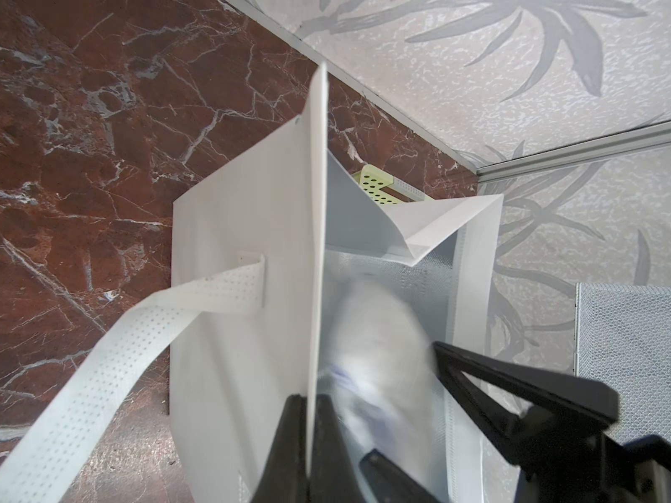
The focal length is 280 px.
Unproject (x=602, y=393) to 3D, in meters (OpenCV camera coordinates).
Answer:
(0.123, 0.062, 0.144)

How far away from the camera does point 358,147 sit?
0.499m

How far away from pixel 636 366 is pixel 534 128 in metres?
0.457

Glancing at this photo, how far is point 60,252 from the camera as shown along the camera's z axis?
9.55 inches

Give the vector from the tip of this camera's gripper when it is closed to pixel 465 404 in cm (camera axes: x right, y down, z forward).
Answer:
(8.8, 3.9, 8.9)

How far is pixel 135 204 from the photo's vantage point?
283mm

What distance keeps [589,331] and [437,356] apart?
1.929 ft

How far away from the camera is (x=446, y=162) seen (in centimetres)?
68.4

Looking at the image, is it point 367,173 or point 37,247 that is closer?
point 37,247

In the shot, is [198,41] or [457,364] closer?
[457,364]

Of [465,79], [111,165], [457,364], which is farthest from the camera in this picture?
[465,79]

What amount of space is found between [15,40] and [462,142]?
30.16 inches

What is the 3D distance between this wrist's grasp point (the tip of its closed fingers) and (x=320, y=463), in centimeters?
3.0

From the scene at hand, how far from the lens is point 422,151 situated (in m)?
0.620

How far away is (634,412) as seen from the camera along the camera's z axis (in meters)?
0.547

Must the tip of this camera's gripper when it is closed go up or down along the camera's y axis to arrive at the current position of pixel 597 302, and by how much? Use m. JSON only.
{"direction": "down", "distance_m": 0.041}

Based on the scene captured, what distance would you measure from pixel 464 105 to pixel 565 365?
1.807ft

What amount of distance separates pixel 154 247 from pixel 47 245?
0.088 metres

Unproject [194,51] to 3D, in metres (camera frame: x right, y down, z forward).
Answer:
(-0.171, -0.227, 0.324)

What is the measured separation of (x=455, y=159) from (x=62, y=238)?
745 millimetres

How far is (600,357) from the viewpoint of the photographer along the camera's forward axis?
1.918 feet

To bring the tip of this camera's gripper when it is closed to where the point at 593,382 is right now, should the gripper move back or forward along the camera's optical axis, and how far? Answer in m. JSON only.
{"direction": "forward", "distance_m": 0.053}

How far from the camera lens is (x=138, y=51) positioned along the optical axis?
286mm

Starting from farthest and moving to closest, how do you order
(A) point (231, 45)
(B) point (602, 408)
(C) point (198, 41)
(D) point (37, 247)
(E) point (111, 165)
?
(A) point (231, 45) > (C) point (198, 41) > (E) point (111, 165) > (D) point (37, 247) > (B) point (602, 408)

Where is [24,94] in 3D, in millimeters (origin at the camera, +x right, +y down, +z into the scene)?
(-283, -134, 228)

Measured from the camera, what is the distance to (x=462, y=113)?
60.4 centimetres

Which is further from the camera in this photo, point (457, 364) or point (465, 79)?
point (465, 79)
